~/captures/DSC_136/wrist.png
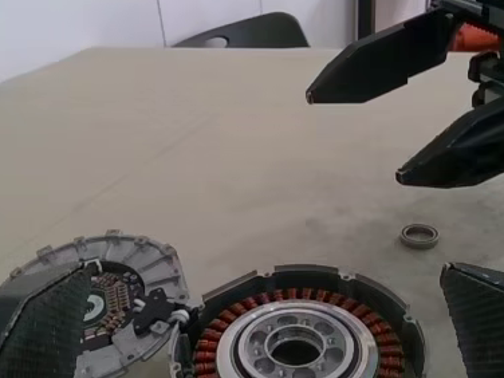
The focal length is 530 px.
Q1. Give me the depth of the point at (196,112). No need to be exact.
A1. I'd estimate 522mm.

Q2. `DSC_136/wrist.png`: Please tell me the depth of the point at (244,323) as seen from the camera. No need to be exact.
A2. Approximately 203mm.

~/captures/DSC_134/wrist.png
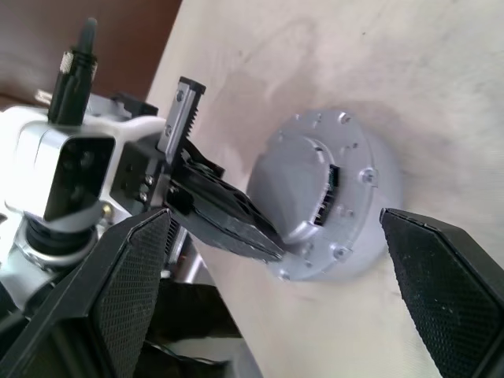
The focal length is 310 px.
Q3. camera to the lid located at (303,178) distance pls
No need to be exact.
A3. Its depth is about 150mm.

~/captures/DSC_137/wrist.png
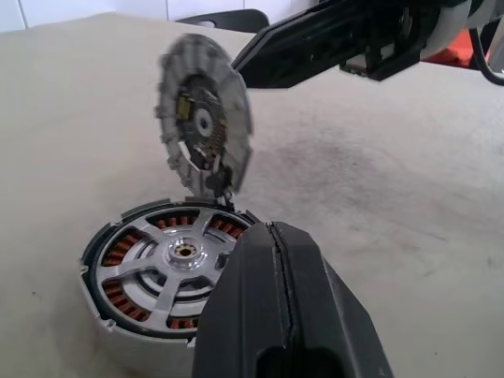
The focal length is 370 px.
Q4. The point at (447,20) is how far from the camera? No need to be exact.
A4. Estimated at 182mm.

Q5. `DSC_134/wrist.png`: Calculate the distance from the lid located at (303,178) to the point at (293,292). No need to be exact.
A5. Somewhere around 87mm.

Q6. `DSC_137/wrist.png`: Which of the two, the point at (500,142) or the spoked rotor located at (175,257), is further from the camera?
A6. The farther one is the point at (500,142).

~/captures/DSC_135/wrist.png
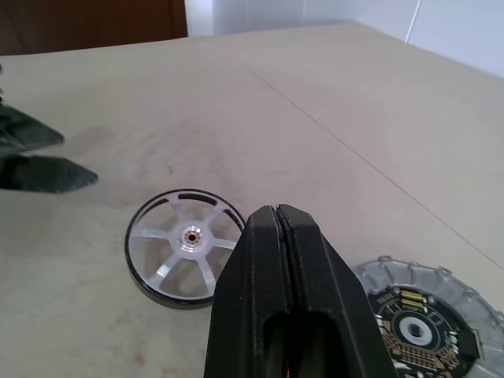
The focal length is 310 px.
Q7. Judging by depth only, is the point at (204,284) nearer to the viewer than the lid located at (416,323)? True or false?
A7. false

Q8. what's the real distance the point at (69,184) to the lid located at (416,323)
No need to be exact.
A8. I get 236mm.

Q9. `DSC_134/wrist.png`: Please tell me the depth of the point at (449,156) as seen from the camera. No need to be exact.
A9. The depth is 138mm.

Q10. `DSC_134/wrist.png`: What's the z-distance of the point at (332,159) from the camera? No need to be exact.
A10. Approximately 144mm.

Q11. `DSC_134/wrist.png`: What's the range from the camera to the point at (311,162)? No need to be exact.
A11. About 149mm.

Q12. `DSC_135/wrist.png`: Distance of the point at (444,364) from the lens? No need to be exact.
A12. 152mm.

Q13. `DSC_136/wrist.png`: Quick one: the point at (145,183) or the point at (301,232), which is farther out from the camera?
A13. It would be the point at (145,183).

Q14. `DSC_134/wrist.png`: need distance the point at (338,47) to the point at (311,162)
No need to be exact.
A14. ~115mm

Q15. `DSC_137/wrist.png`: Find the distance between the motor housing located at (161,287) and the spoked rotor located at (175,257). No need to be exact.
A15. Best guess: 14mm.

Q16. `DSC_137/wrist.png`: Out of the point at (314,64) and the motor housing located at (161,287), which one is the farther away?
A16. My answer is the point at (314,64).

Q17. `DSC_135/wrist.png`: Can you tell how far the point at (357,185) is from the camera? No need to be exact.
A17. Roughly 292mm from the viewpoint.

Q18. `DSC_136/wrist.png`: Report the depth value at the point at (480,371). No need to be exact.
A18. Approximately 90mm.

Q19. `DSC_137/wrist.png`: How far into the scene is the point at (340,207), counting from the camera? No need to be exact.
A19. 251mm.

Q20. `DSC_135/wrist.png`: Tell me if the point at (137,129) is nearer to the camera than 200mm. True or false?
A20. false

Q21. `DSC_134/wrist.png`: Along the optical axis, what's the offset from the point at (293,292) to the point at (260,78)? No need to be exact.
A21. The point at (260,78) is 91mm farther back.

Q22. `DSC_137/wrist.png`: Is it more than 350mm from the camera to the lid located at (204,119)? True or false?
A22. false

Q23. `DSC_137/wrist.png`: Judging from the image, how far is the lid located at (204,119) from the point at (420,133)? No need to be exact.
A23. It's about 268mm.

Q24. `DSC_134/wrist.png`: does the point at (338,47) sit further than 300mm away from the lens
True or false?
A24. false

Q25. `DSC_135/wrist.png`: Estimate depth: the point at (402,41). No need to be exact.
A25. The camera is 644mm from the point at (402,41).

